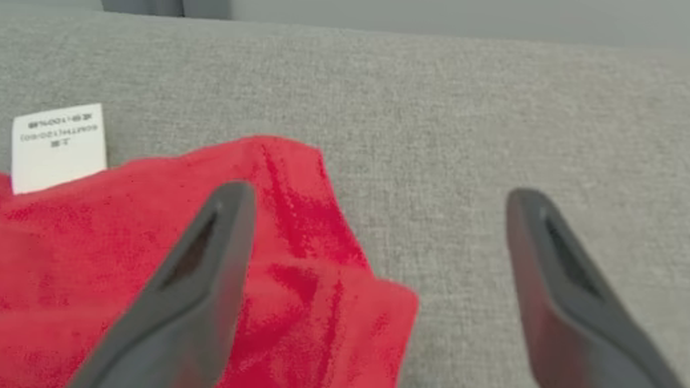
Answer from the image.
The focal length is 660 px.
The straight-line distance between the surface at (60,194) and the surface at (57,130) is 3 cm.
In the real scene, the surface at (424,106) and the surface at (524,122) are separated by 4 cm, point to point.
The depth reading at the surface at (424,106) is 25 cm.
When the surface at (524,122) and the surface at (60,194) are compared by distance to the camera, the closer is the surface at (60,194).
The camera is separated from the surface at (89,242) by 19 cm.
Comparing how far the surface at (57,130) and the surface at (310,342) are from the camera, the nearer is the surface at (310,342).
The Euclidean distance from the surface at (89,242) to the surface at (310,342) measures 7 cm.
